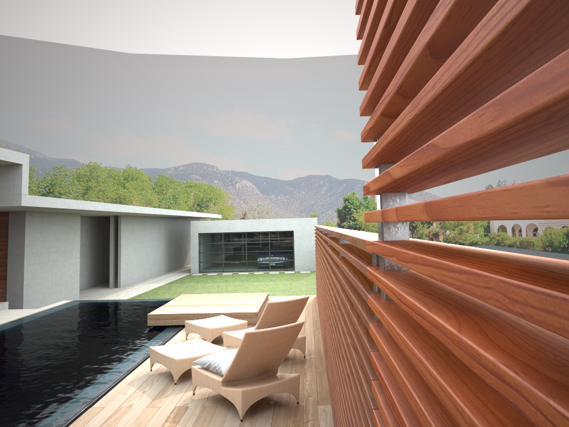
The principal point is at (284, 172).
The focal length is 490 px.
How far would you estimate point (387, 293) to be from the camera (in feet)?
3.79

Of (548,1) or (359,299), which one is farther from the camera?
(359,299)

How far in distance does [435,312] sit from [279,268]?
2580 centimetres

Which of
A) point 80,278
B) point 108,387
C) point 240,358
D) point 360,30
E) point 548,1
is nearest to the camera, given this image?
point 548,1

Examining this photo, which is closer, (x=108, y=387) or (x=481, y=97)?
(x=481, y=97)

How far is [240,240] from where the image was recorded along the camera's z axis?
26330mm

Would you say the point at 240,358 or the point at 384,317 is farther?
the point at 240,358

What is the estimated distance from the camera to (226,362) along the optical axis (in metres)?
5.01

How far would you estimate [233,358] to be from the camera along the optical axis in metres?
5.08

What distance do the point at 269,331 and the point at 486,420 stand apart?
4.28 m

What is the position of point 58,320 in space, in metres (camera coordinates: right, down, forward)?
(-4.55, 2.98, 9.86)

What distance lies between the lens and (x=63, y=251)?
15560 mm

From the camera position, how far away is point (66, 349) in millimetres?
7436

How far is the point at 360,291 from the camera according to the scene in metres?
1.75

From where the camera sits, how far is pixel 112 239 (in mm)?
20458

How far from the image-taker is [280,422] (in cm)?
446

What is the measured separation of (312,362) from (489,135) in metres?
6.38

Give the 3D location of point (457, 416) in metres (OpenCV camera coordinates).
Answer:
(0.22, 0.31, 0.63)

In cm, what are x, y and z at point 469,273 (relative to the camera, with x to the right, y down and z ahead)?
(21, 12, 56)

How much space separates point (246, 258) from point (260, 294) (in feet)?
50.4

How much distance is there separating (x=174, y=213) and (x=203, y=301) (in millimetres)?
13537

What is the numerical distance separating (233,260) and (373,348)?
82.7 ft

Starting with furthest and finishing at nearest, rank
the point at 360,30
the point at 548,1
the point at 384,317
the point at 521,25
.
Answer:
the point at 360,30 > the point at 384,317 > the point at 521,25 > the point at 548,1
